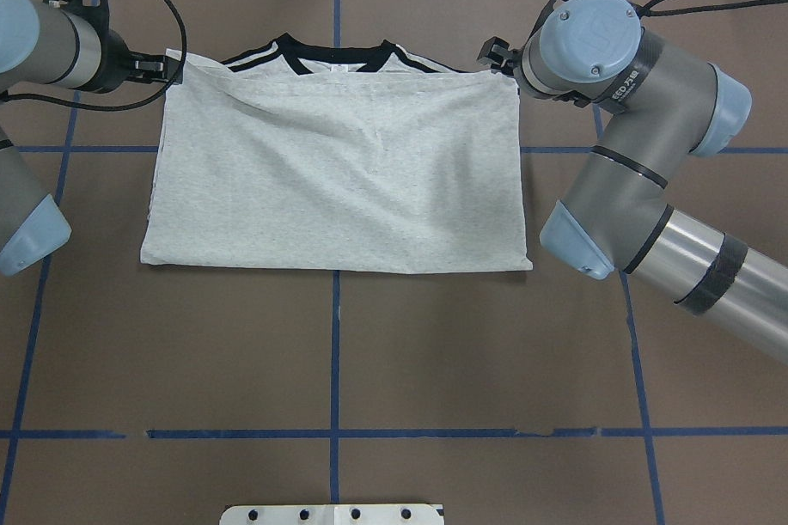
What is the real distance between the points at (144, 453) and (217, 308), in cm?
19.7
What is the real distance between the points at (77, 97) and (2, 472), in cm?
53.5
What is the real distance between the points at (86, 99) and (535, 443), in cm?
81.4
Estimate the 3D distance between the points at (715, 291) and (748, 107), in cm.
16.4
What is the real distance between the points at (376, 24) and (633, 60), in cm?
53.0
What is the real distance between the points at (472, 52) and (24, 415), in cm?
82.4
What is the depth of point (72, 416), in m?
0.761
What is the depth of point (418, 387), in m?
0.780
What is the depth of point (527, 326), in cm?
80.9
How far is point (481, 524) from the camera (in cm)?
72.3
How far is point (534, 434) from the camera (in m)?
0.761
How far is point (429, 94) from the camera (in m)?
0.923
